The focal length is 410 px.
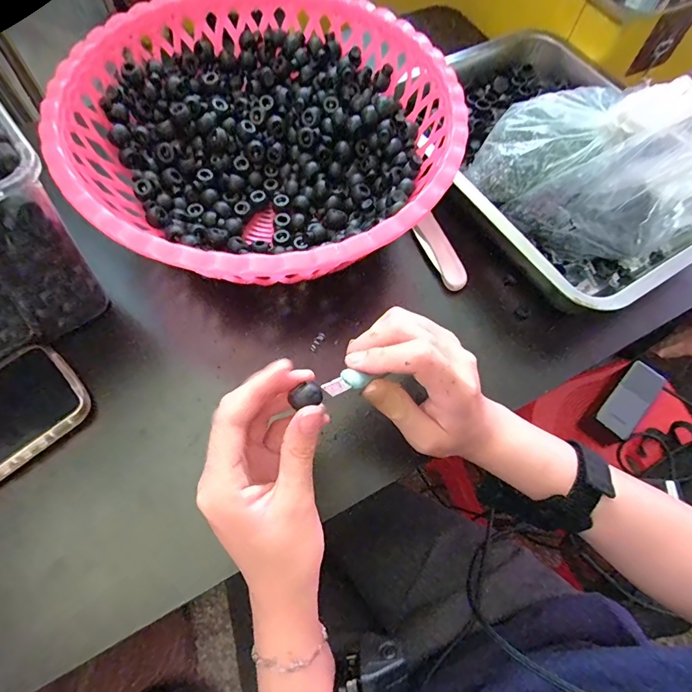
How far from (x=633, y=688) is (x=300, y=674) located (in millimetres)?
209

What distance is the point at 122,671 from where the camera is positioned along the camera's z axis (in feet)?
2.156

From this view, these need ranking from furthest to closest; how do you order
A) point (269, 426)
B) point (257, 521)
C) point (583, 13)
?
point (583, 13) → point (269, 426) → point (257, 521)

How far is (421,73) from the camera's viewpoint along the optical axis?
1.207 feet

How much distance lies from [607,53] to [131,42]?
19.12 inches

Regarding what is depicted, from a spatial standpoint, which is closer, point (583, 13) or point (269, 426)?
point (269, 426)

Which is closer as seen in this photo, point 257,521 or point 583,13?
point 257,521

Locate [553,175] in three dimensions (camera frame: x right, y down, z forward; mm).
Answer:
(187, -152, 384)

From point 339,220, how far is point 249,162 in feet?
0.350

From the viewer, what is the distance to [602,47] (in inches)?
18.77

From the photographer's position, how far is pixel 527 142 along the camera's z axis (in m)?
0.380

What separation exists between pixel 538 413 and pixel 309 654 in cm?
54.0

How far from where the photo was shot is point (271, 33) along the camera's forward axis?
0.405 meters

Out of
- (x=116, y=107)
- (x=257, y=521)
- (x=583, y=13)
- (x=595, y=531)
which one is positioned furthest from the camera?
(x=583, y=13)

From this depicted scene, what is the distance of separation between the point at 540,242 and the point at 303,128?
0.239 meters

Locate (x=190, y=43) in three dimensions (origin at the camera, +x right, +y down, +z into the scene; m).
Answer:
(-0.142, -0.274, 0.397)

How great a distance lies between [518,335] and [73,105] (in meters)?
0.403

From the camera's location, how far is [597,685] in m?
0.253

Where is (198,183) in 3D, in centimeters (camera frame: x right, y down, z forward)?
(-13.0, -14.1, 37.0)

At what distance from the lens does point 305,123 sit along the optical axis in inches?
15.10

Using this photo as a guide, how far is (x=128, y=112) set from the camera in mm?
360

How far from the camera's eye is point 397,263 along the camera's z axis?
1.285 ft

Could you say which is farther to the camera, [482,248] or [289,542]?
[482,248]
